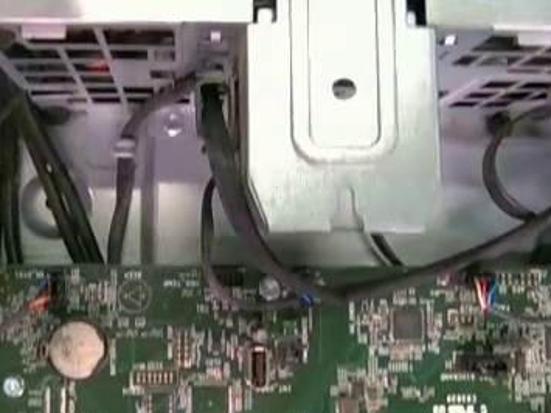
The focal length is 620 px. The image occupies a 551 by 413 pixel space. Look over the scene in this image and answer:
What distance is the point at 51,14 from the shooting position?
0.15 meters

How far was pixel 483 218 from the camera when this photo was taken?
10.26 inches

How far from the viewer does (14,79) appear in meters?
0.20

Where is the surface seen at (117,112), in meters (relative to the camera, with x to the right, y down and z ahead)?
(-0.063, -0.038, 0.241)

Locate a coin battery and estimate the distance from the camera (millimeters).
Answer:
(76, 350), 214 millimeters

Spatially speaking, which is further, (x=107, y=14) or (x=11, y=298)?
(x=11, y=298)

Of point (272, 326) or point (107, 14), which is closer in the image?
point (107, 14)

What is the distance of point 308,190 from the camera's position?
0.506ft

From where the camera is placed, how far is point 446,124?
0.863ft

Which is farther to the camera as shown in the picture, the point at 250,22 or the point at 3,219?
the point at 3,219

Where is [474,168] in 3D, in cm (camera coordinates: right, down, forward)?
(8.0, -1.5, 26.2)

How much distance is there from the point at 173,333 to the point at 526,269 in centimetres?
13.8

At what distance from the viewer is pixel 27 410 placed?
0.705 feet

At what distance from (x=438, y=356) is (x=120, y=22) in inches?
6.58

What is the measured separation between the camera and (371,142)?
0.16 metres

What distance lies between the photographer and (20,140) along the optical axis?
238 millimetres

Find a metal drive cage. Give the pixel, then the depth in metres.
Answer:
(337,59), 0.158 metres

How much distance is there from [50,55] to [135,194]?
0.258ft
